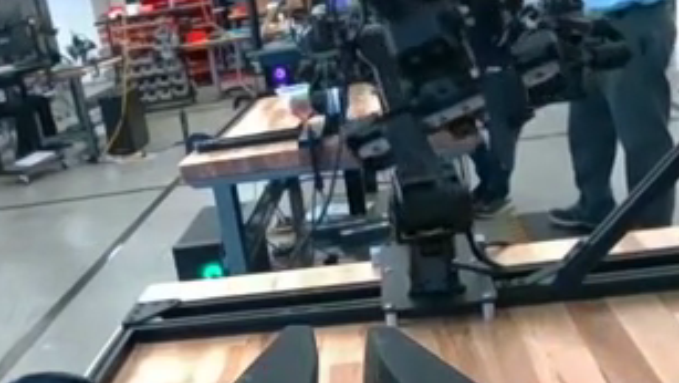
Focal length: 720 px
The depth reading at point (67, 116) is 5.74 metres.
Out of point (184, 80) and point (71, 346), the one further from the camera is point (184, 80).
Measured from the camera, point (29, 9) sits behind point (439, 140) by 4.47 metres.
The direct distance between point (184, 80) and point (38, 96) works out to 1.13 metres.
